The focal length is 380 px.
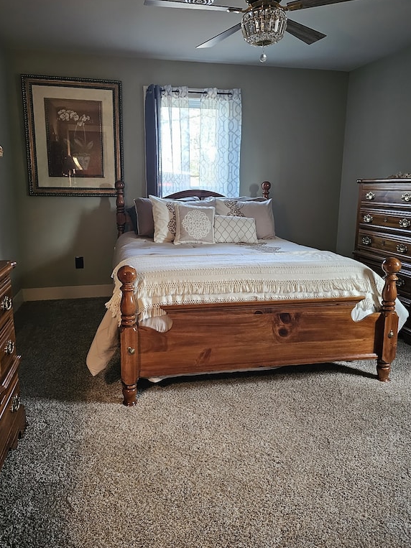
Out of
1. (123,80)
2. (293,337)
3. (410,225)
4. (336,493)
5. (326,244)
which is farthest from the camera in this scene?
(326,244)

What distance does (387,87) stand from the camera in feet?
12.4

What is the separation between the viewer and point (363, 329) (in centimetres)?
232

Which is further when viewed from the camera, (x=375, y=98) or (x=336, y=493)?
(x=375, y=98)

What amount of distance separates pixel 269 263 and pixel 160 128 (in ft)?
7.86

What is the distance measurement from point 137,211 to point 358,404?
8.14 ft

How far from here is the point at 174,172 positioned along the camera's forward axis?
4.05 meters

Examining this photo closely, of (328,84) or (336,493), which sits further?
(328,84)

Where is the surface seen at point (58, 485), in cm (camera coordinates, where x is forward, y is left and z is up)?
(150, 58, -83)

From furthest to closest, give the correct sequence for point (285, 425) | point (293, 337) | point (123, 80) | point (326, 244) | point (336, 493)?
point (326, 244) > point (123, 80) > point (293, 337) > point (285, 425) > point (336, 493)

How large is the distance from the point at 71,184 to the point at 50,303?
4.12ft

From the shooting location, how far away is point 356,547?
1269 millimetres

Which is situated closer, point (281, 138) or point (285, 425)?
point (285, 425)

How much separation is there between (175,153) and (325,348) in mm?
2660

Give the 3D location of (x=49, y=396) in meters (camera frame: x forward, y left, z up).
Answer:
(2.15, 0.88, -0.69)

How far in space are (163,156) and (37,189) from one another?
134 centimetres

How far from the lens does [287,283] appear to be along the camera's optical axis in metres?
2.18

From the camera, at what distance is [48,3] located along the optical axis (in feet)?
8.56

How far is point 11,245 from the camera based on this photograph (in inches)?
141

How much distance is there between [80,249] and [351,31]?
3279 millimetres

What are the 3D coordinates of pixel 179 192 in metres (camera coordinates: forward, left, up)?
(3.98, 0.28, 0.86)

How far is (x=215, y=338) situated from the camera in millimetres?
2127

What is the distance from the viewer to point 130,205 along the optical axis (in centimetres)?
408
